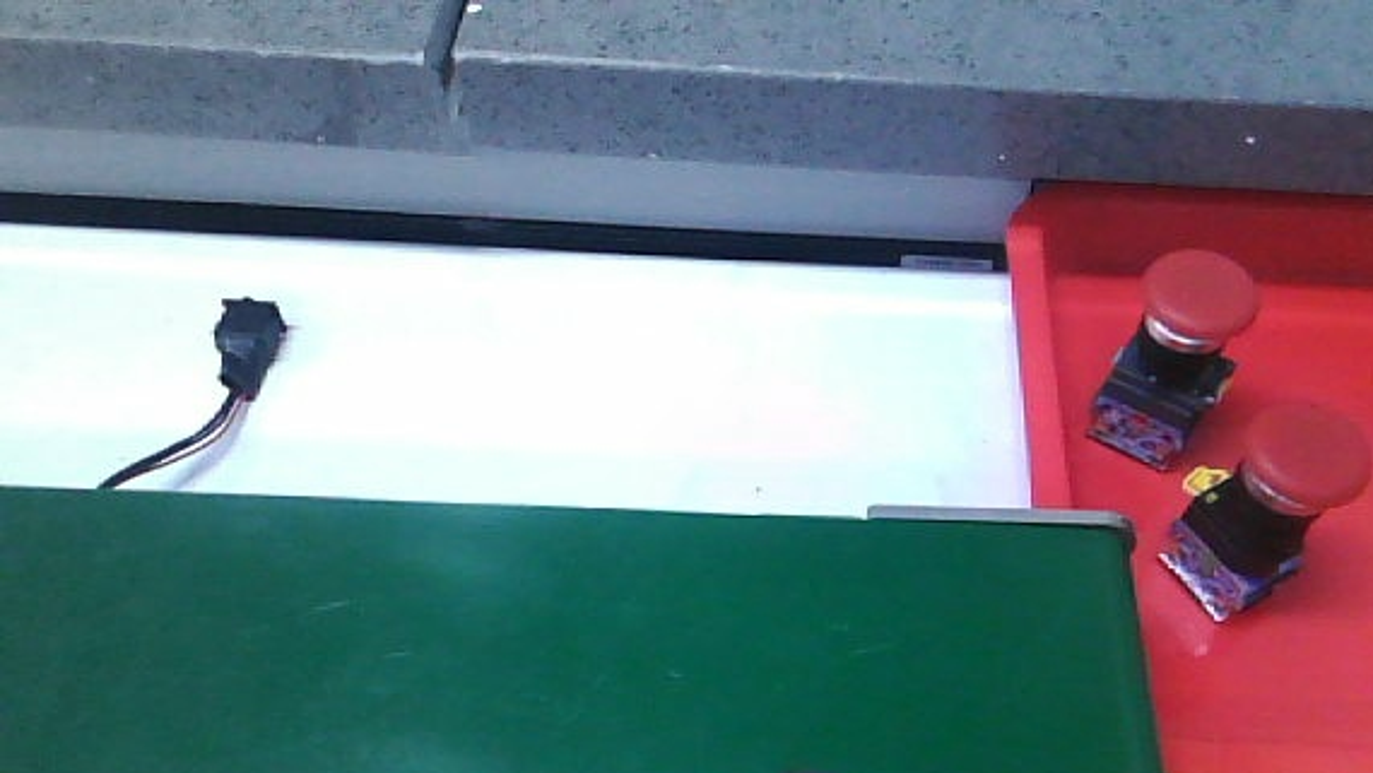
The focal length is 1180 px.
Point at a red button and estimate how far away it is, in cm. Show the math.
Position in the image: (1200, 294)
Endpoints: (1144, 275), (1255, 315)
Apparent size = √((1255 − 1144)² + (315 − 275)²) = 118 px
Real size ≈ 3.7 cm
Distance = focal length × real size / apparent size = 1180 × 3.7 / 118 = 37.0 cm
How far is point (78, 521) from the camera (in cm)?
33.5
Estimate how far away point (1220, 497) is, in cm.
38.0
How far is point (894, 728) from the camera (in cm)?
31.2
